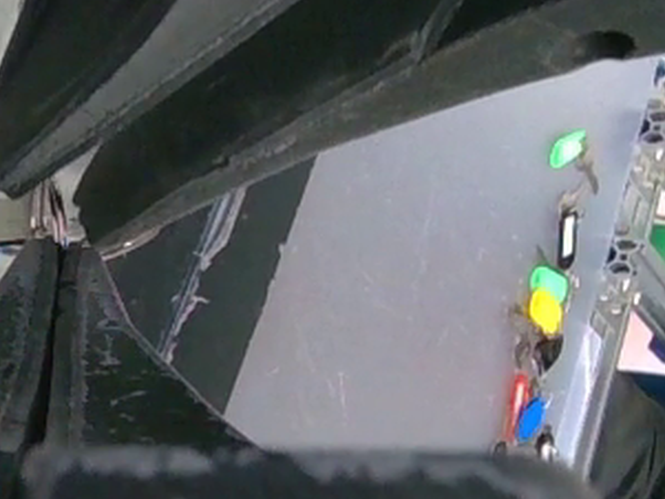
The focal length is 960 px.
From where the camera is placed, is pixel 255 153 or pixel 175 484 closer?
pixel 175 484

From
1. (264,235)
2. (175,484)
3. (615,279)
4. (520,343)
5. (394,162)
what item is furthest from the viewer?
(615,279)

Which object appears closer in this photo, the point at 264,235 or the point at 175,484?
the point at 175,484

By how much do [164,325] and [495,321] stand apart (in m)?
0.32

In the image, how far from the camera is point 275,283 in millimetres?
495

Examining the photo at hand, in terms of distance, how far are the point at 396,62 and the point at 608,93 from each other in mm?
729

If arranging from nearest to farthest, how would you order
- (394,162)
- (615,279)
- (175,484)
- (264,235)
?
(175,484), (264,235), (394,162), (615,279)

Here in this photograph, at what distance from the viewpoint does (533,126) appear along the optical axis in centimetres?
71.0

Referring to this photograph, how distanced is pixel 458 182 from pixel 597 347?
0.27 metres

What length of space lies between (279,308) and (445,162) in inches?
6.81

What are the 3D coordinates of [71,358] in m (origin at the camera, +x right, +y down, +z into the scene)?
(-0.026, 0.011, 0.094)

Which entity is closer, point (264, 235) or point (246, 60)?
point (246, 60)

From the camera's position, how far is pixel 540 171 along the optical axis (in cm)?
72.6

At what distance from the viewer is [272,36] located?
5.23 inches

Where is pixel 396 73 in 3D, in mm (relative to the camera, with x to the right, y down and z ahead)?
(8, -22, 123)

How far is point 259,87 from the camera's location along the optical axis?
0.437ft

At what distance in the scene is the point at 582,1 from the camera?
4.40 inches

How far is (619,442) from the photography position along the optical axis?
1.09 m

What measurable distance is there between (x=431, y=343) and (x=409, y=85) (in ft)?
1.68

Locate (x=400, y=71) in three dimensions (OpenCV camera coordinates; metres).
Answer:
(0.008, -0.022, 0.122)

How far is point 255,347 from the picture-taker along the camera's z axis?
49.0cm

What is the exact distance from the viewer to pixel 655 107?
0.89 m

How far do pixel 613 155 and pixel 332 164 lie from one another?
0.38m
